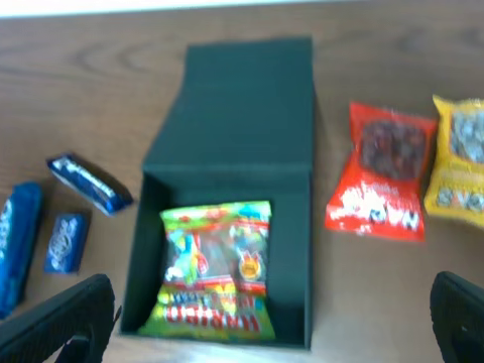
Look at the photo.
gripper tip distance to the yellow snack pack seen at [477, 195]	14.5 in
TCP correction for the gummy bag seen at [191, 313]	left by 3.3 in, down by 8.3 in
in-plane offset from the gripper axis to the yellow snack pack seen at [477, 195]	right by 9.4 in, down by 3.9 in
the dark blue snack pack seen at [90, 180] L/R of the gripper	left
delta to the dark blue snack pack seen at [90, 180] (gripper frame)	left by 9.7 in, down by 4.6 in, forward by 13.2 in
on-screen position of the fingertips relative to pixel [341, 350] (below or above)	above
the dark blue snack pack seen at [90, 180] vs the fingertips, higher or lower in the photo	higher
